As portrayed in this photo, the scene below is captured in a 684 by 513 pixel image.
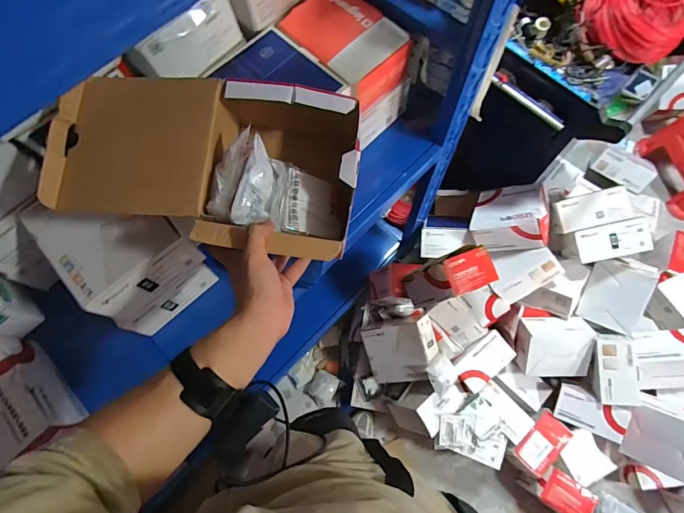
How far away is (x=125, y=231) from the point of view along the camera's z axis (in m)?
0.546

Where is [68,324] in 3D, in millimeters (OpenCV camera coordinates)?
(-602, 151, 851)

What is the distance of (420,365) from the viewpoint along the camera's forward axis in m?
1.159

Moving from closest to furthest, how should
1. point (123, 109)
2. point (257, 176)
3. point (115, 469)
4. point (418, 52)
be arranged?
point (115, 469)
point (257, 176)
point (123, 109)
point (418, 52)

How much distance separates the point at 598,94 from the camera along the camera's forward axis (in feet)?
2.896

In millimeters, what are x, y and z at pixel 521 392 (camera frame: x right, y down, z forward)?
(610, 460, 1272)

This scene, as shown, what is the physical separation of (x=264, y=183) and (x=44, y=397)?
476 millimetres

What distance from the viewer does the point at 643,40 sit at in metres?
0.852

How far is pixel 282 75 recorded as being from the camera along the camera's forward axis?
0.638m

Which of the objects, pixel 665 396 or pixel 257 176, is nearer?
pixel 257 176

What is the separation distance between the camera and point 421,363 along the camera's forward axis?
3.786 feet

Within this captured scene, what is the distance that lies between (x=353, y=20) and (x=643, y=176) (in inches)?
58.91

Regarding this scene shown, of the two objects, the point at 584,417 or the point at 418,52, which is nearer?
the point at 418,52

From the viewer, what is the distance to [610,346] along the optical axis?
111.4 cm

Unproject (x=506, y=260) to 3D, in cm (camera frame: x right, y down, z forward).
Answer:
(49.3, 1.3, 112.8)

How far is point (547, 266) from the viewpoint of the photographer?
1.091 m

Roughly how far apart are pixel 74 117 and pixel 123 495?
16.76 inches

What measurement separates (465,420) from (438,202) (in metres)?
0.757

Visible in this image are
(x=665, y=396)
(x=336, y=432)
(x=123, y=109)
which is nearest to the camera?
(x=123, y=109)

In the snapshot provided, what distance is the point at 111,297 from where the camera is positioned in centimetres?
52.8

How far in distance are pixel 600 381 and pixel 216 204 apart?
123.5 cm

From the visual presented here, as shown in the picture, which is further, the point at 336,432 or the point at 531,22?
the point at 531,22

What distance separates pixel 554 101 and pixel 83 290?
3.424 feet
